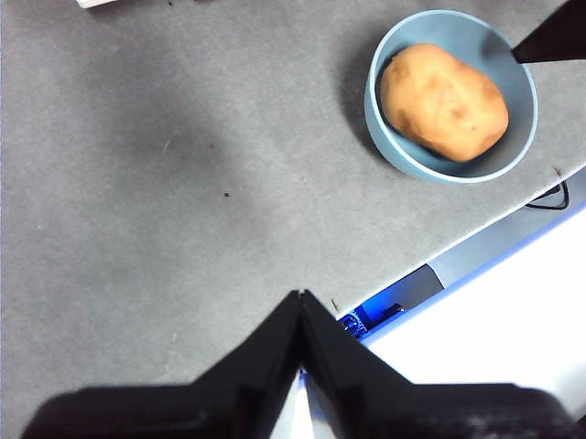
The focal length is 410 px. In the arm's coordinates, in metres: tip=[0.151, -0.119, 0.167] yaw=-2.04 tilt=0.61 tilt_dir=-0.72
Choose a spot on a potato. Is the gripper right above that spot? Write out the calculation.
Potato: pixel (440, 101)
Going straight down, the gripper lands at: (261, 318)
Error right in the picture ≈ 0.105 m
Error up in the picture ≈ 0.134 m
Picture right, in the arm's axes = (cos(yaw), sin(yaw)) = (cos(-2.04), sin(-2.04)) = (-0.452, -0.892)
Picture up, in the arm's axes = (-sin(yaw), cos(yaw)) = (0.892, -0.452)
Move = error right × picture right + error up × picture up = 0.105 × (-0.452, -0.892) + 0.134 × (0.892, -0.452) = (0.072, -0.154) m
Goal = tip + move = (0.151, -0.119) + (0.072, -0.154) = (0.223, -0.273) m
Distance to move = √(0.072² + (-0.154)²) = 0.170 m
Lined up (within 0.02 m)? 0.170 ≥ 0.02, so no
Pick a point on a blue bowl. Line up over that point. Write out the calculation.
Blue bowl: pixel (461, 34)
Going straight down, the gripper lands at: (261, 318)
Error right in the picture ≈ 0.130 m
Error up in the picture ≈ 0.191 m
Picture right, in the arm's axes = (cos(yaw), sin(yaw)) = (cos(-2.04), sin(-2.04)) = (-0.452, -0.892)
Picture up, in the arm's axes = (-sin(yaw), cos(yaw)) = (0.892, -0.452)
Move = error right × picture right + error up × picture up = 0.130 × (-0.452, -0.892) + 0.191 × (0.892, -0.452) = (0.112, -0.202) m
Goal = tip + move = (0.151, -0.119) + (0.112, -0.202) = (0.263, -0.321) m
Distance to move = √(0.112² + (-0.202)²) = 0.231 m
Lined up already (within 0.02 m)? 0.231 ≥ 0.02, so no
